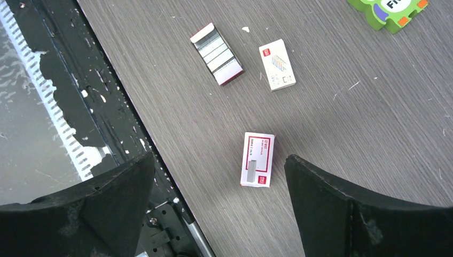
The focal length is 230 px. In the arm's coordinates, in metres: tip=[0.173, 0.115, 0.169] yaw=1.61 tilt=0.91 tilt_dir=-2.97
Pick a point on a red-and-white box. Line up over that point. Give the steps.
Red-and-white box: pixel (258, 142)
Where the gripper would land: (240, 147)
Offset right in the image ≈ 0.024 m
Offset up in the image ≈ 0.008 m
Image right, in the arm's axes = (cos(yaw), sin(yaw)) = (cos(1.61), sin(1.61)) = (-0.039, 0.999)
Image up, in the arm's axes = (-sin(yaw), cos(yaw)) = (-0.999, -0.039)
Move = offset right * image right + offset up * image up = 0.024 * (-0.039, 0.999) + 0.008 * (-0.999, -0.039) = (-0.009, 0.024) m
Goal = tip + move = (0.173, 0.115) + (-0.009, 0.024) = (0.164, 0.139) m
Distance to move = sqrt((-0.009)^2 + 0.024^2) = 0.026 m
Lined up before moving (within 0.02 m)? 0.026 >= 0.02, so no
